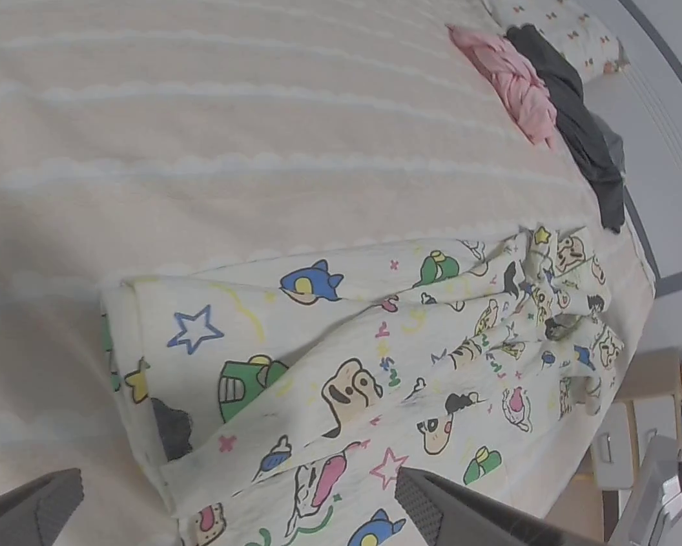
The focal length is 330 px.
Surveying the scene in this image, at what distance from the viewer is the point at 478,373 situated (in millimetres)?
260

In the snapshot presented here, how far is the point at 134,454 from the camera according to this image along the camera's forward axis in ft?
0.410

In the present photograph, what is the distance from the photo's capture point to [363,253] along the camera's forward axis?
9.52 inches

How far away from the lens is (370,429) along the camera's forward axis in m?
0.189

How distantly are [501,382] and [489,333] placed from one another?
1.63 inches

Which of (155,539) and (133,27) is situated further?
(133,27)

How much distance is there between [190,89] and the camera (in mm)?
228

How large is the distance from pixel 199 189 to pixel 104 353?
11.9 cm

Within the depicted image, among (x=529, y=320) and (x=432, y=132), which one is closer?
(x=529, y=320)

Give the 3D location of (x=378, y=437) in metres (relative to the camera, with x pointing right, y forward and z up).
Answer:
(0.026, 0.191, -0.096)

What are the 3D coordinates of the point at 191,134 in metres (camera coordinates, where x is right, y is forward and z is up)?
(-0.099, 0.212, 0.101)

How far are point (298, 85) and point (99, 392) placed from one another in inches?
11.73

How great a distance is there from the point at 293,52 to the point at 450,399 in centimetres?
34.5

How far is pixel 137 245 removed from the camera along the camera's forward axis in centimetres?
16.5

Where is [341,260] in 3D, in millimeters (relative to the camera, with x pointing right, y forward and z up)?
(0, 229, 9)

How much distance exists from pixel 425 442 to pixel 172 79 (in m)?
0.323

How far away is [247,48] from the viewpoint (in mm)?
282

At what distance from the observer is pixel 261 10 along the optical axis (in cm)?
32.4

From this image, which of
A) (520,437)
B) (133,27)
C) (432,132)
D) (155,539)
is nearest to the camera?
(155,539)

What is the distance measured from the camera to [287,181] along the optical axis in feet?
0.793

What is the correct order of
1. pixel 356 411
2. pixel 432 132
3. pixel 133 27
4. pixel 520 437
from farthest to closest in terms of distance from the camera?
pixel 432 132
pixel 520 437
pixel 133 27
pixel 356 411

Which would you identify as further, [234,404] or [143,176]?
[143,176]

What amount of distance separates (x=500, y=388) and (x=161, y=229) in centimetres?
28.0
